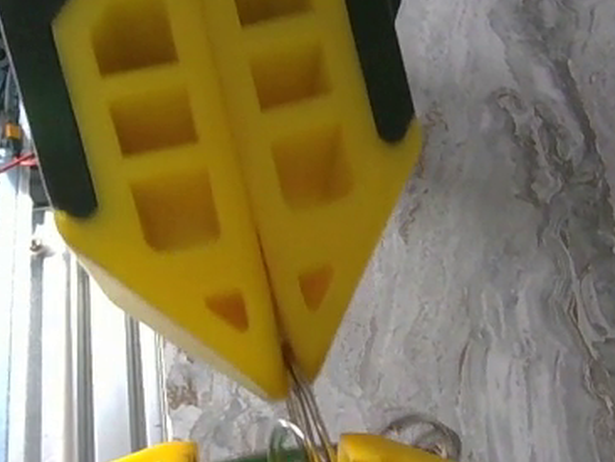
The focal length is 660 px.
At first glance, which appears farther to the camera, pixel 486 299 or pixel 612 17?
pixel 612 17

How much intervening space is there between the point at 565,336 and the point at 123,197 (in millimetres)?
387

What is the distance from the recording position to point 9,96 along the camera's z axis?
484 millimetres

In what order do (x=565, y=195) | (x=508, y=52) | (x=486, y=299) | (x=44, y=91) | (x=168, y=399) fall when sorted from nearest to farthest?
(x=44, y=91)
(x=168, y=399)
(x=486, y=299)
(x=565, y=195)
(x=508, y=52)

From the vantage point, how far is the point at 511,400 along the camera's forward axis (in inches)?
15.58

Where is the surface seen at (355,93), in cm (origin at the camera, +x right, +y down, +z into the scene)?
(0.6, -1.9, 8.9)

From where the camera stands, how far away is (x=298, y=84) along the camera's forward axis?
0.09 metres

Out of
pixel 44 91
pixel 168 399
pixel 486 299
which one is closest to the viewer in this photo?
pixel 44 91

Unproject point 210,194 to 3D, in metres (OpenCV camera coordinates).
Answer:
(-0.013, -0.005, 0.087)

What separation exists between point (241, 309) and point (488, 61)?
487mm

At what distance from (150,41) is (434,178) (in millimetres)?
395

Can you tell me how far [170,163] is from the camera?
84mm

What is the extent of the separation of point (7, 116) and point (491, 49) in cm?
37.9

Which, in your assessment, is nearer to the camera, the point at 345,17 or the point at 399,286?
the point at 345,17

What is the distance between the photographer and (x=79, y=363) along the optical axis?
0.39 metres

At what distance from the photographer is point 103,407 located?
0.38 m

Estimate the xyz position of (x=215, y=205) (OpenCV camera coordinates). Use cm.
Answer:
(-1.2, -0.3, 8.6)

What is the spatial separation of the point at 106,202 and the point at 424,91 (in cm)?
45.2

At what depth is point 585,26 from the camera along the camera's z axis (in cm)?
55.3

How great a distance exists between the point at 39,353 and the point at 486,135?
34.3 cm

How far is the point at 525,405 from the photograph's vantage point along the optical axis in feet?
1.29

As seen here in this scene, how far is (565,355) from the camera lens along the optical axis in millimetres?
411
